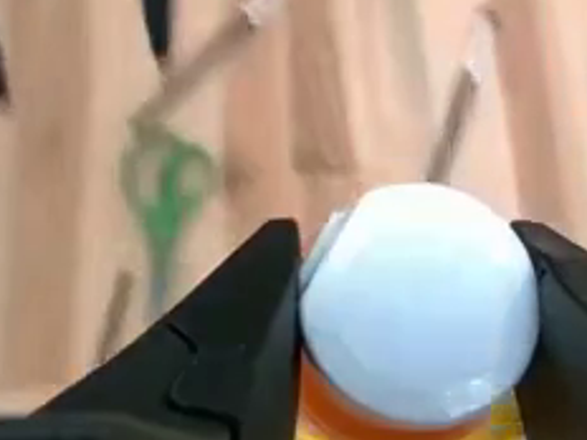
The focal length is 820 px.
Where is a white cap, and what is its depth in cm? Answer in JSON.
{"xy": [421, 279], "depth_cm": 8.9}
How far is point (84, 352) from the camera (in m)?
0.46
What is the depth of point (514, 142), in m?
0.49
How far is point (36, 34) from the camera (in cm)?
55.4
